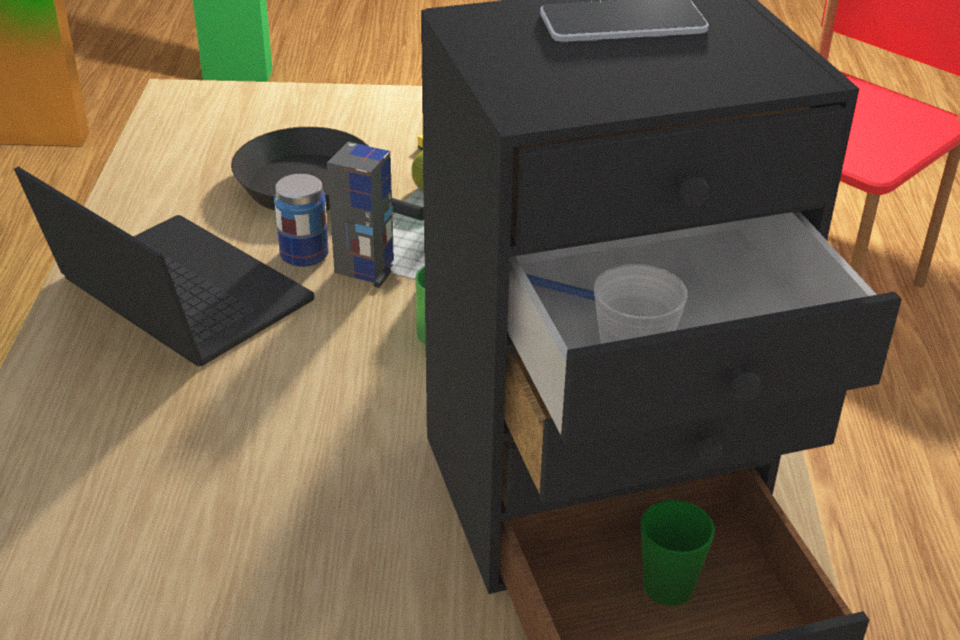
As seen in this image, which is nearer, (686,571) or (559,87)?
(559,87)

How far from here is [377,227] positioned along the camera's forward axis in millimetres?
1899

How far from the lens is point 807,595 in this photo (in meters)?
1.399

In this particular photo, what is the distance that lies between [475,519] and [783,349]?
1.548ft

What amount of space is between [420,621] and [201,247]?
813mm

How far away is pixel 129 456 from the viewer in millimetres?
1633

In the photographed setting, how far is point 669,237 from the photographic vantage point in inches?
54.79

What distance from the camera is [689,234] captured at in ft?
4.585

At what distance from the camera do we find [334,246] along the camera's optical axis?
6.337ft

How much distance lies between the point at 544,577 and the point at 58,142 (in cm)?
267.7

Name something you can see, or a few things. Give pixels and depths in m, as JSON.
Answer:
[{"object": "box", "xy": [361, 210], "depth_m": 1.871}, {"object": "laptop", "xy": [142, 282], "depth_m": 1.722}]

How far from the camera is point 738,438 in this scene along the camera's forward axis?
125.9 centimetres

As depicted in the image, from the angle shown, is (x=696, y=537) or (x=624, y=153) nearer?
(x=624, y=153)

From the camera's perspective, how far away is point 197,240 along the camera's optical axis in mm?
2010

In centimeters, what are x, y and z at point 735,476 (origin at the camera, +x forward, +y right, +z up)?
(153.2, 30.7, -18.8)

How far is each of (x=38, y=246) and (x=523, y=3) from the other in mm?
2270

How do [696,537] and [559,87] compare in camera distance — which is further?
[696,537]

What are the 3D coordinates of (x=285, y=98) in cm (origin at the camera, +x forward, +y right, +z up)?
(242.2, -37.0, 42.1)
